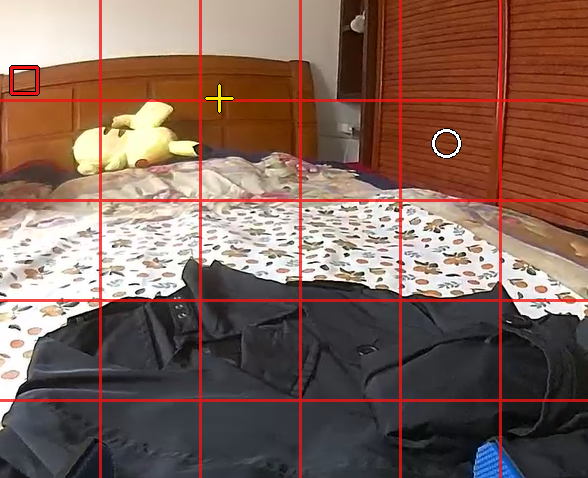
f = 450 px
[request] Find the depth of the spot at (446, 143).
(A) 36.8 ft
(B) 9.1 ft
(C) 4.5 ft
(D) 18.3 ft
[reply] C
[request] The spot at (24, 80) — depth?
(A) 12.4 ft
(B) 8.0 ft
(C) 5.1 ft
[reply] C
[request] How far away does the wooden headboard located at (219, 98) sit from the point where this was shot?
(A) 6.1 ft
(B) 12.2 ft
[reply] A
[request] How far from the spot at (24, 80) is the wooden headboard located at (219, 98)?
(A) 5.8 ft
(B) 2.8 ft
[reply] B
